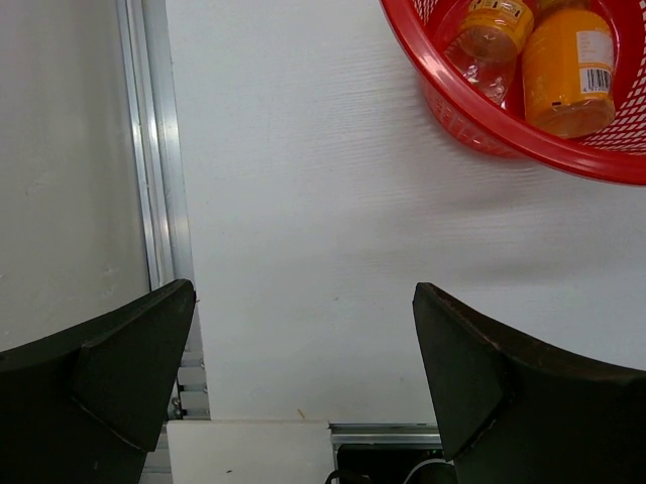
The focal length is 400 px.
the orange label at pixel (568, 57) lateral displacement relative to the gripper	19.2 cm right
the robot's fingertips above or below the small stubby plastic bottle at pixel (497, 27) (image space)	below
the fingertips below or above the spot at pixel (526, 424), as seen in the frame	above
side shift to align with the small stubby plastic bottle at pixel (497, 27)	14.5 cm right
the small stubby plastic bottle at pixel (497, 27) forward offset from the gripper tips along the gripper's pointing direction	24.4 cm
